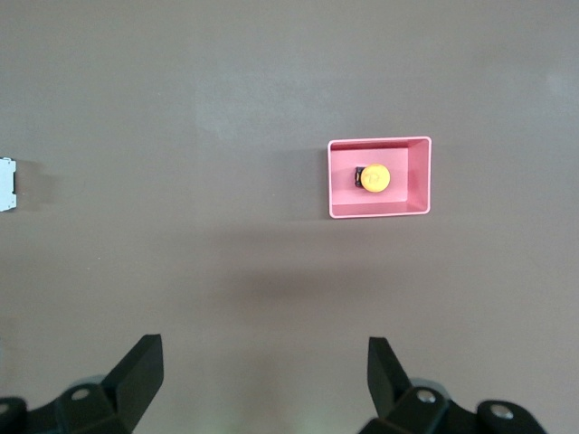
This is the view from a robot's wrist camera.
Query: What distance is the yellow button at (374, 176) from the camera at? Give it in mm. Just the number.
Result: 476
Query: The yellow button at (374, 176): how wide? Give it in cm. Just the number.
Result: 3.9
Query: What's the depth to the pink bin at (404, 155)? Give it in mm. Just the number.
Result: 553
